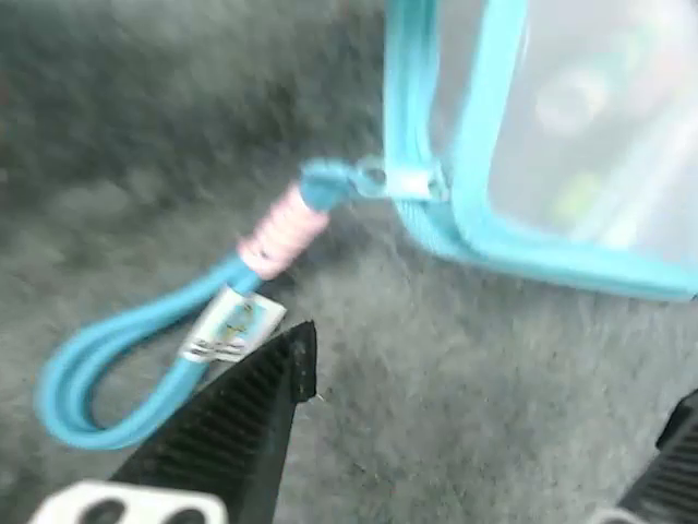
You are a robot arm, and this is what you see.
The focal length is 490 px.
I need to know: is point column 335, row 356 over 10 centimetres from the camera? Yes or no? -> yes
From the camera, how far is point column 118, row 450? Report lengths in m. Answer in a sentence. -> Point column 118, row 450 lies at roughly 0.175 metres from the camera.
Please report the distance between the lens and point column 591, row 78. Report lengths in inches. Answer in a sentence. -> Looking through the camera, point column 591, row 78 is about 9.4 inches away.
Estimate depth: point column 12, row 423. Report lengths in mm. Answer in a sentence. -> The range from the camera to point column 12, row 423 is 167 millimetres.
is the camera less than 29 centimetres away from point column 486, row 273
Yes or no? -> yes
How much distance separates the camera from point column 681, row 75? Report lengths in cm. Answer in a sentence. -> The camera sees point column 681, row 75 at a depth of 25.9 centimetres.
